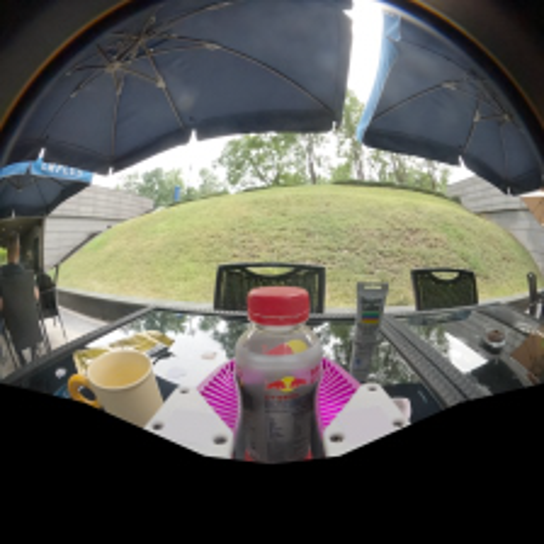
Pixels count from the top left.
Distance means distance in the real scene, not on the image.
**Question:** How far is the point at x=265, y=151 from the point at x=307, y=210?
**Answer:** 1.96 meters

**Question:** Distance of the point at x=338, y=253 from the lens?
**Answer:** 3.25 meters

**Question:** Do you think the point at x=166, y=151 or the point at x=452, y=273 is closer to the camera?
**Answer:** The point at x=452, y=273

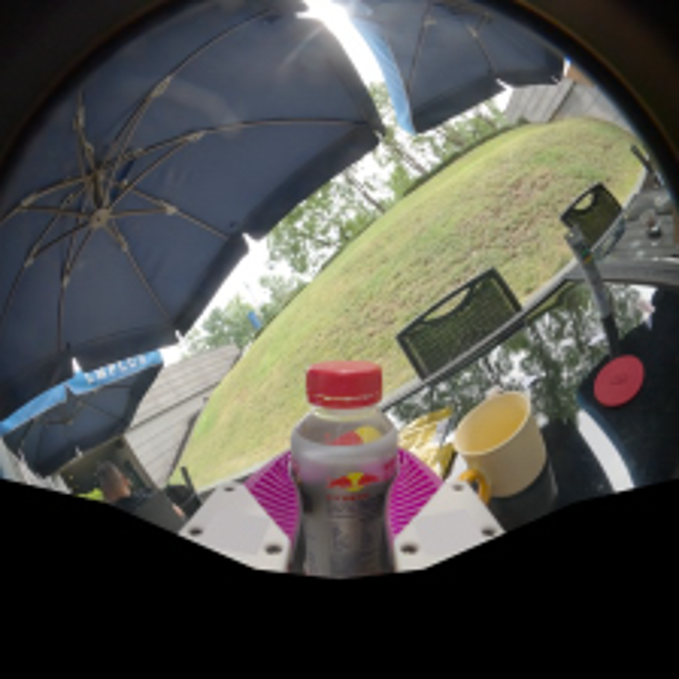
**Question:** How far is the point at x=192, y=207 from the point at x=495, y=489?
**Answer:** 1.93 meters

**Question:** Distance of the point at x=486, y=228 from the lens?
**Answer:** 3.00 meters

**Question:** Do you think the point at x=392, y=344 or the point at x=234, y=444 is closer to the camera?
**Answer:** The point at x=392, y=344

